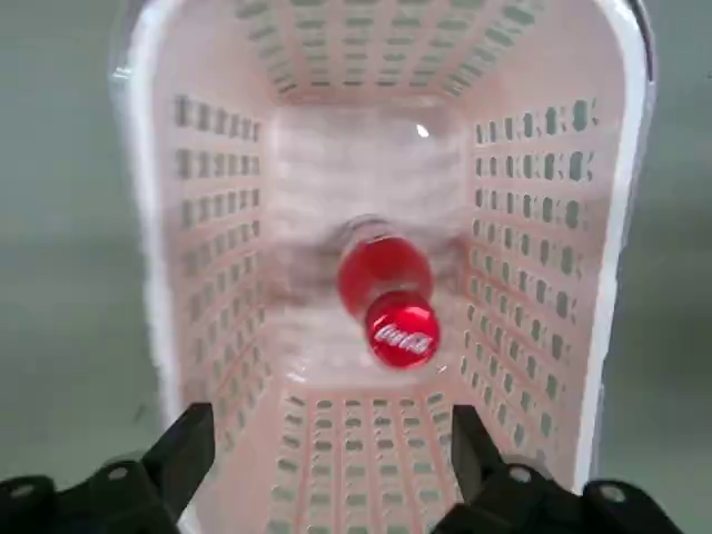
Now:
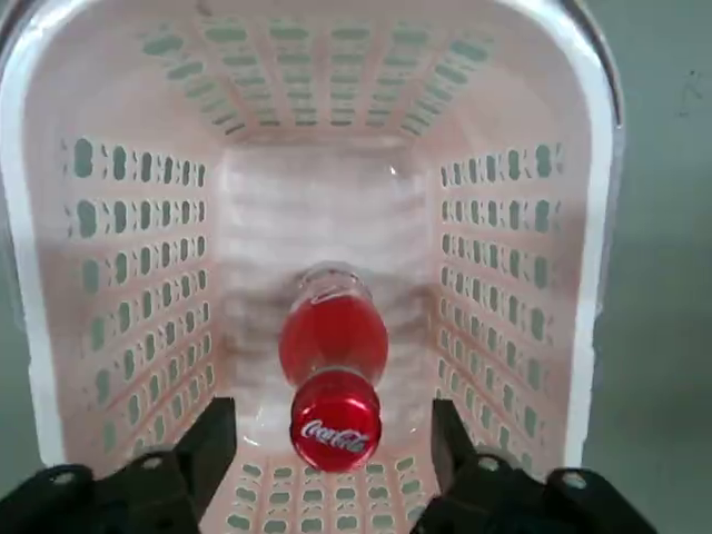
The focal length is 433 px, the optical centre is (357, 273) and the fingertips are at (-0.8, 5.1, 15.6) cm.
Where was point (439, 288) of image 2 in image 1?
[471, 240]
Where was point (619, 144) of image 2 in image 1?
[649, 98]
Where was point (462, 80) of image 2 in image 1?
[508, 42]
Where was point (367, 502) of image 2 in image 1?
[402, 428]
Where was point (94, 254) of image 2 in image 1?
[188, 195]
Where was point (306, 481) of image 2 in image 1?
[347, 410]
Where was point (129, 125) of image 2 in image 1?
[213, 82]
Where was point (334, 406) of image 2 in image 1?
[402, 315]
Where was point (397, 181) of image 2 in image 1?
[434, 140]
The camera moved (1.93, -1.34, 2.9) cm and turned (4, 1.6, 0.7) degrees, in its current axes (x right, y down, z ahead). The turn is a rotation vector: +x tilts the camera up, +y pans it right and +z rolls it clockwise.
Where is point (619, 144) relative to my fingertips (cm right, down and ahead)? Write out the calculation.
Same point in image 1: (649, 98)
Lens distortion: small
Corrected for the turn = (649, 98) rotated by (-4, -1.6, -0.7) degrees = (623, 132)
Parallax in y = 132 − 144 = -12 px
Pixels from centre = 132 − 273 = -141 px
Depth = (focal length × move down − pixels from centre × move ahead) / parallax = (433 × (-1.34) − (-141) × 2.9) / (-12) = (-580.22 − (-408.9)) / (-12) = -171.32 / (-12) = 14.3 cm
Right of the camera = (x − centre x) × depth / focal length = (619 − 357) × 14.3 / 433 = 8.7 cm
Down from the camera = (y − centre y) × depth / focal length = (144 − 273) × 14.3 / 433 = -4.3 cm
Offset = (right, down, depth) − fingertips = (8.7, -4.3, 14.3) − (-0.8, 5.1, 15.6) = (9.5, -9.4, -1.3) cm
Between the fingers? no
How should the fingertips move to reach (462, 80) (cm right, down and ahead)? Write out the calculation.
Same point in image 1: (508, 42)
Lens distortion: small
Corrected for the turn = (508, 42) rotated by (-4, -1.6, -0.7) degrees = (487, 80)
Parallax in x = 487 − 462 = 25 px
Pixels from centre = 487 − 357 = 130 px
Depth = (focal length × move right − pixels from centre × move ahead) / parallax = (433 × 1.93 − 130 × 2.9) / 25 = (835.69 − 377) / 25 = 458.69 / 25 = 18.3 cm
Right of the camera = (x − centre x) × depth / focal length = (462 − 357) × 18.3 / 433 = 4.4 cm
Down from the camera = (y − centre y) × depth / focal length = (80 − 273) × 18.3 / 433 = -8.2 cm
Offset = (right, down, depth) − fingertips = (4.4, -8.2, 18.3) − (-0.8, 5.1, 15.6) = (5.2, -13.3, 2.7) cm
Between the fingers? no
